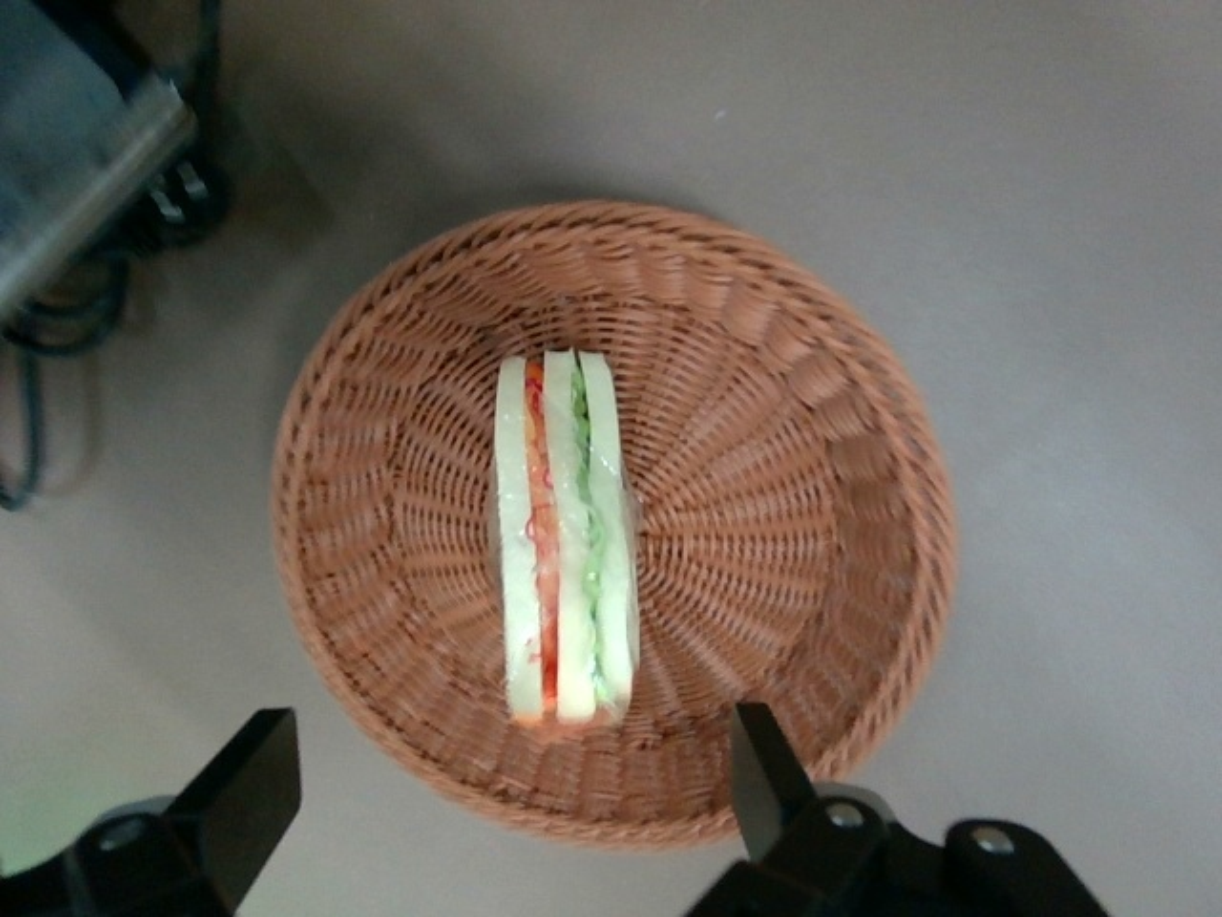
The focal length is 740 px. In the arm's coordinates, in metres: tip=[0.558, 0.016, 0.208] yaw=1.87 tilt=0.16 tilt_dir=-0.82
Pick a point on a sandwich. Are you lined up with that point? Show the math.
Sandwich: at (560, 564)
Going straight down, the gripper lands at: (630, 527)
Error right in the image ≈ -0.024 m
Error up in the image ≈ -0.010 m
Image right, in the arm's axes = (cos(yaw), sin(yaw)) = (cos(1.87), sin(1.87)) = (-0.295, 0.956)
Image up, in the arm's axes = (-sin(yaw), cos(yaw)) = (-0.956, -0.295)
Move = error right * image right + error up * image up = -0.024 * (-0.295, 0.956) + (-0.010) * (-0.956, -0.295) = (0.017, -0.020) m
New position = tip + move = (0.558, 0.016) + (0.017, -0.020) = (0.575, -0.004) m
Distance to move = sqrt(0.017^2 + (-0.020)^2) = 0.026 m
Lined up (within 0.02 m)? 0.026 >= 0.02, so no
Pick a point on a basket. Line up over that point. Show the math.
Basket: at (802, 384)
Going straight down, the gripper lands at: (630, 527)
Error right in the image ≈ 0.069 m
Error up in the image ≈ 0.047 m
Image right, in the arm's axes = (cos(yaw), sin(yaw)) = (cos(1.87), sin(1.87)) = (-0.295, 0.956)
Image up, in the arm's axes = (-sin(yaw), cos(yaw)) = (-0.956, -0.295)
Move = error right * image right + error up * image up = 0.069 * (-0.295, 0.956) + 0.047 * (-0.956, -0.295) = (-0.065, 0.052) m
New position = tip + move = (0.558, 0.016) + (-0.065, 0.052) = (0.493, 0.068) m
Distance to move = sqrt((-0.065)^2 + 0.052^2) = 0.083 m
Lined up already (within 0.02 m)? 0.083 >= 0.02, so no
